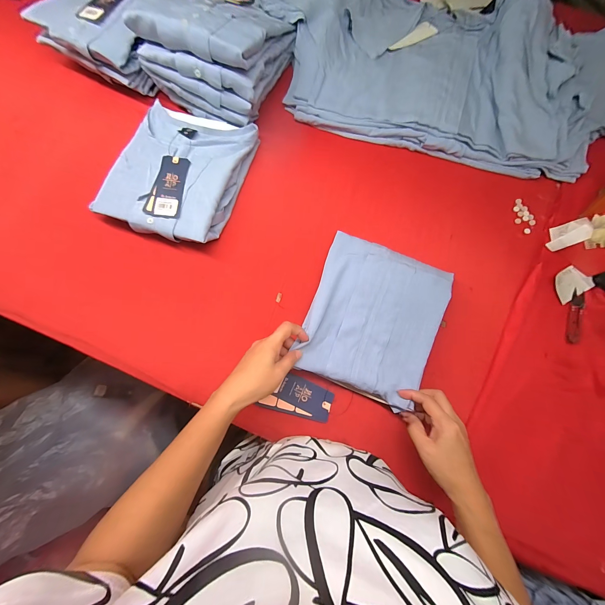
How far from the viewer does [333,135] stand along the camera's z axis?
1.760 feet

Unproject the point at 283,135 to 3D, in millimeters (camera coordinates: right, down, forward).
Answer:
(-39, -349, 532)

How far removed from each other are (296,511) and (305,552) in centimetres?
2.5

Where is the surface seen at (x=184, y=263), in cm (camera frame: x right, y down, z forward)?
(-21.2, -7.0, 45.6)

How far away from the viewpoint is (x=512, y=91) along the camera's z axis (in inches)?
19.87

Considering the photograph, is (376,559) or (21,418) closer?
(376,559)

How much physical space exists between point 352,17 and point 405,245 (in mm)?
505

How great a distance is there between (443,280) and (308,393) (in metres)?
0.291

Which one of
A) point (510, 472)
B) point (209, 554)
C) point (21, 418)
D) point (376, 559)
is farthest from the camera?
point (21, 418)

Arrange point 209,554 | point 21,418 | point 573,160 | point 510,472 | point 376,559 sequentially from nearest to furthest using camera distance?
1. point 209,554
2. point 376,559
3. point 510,472
4. point 573,160
5. point 21,418

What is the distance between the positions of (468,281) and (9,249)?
817 mm

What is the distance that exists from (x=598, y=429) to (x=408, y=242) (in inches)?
16.56

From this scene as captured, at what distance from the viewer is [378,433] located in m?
0.392

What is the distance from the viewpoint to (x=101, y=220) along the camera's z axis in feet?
1.532

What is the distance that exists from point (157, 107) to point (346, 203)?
0.423 metres

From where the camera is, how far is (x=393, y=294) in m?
0.411

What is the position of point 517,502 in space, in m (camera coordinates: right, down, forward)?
(0.318, 0.296, 0.376)

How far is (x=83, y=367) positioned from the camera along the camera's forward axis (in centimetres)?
94.2

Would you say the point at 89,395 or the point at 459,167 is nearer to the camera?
the point at 459,167

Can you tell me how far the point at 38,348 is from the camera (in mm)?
1023

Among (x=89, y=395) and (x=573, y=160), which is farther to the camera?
(x=89, y=395)

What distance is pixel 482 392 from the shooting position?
1.344ft

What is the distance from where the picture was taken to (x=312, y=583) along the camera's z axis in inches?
6.56
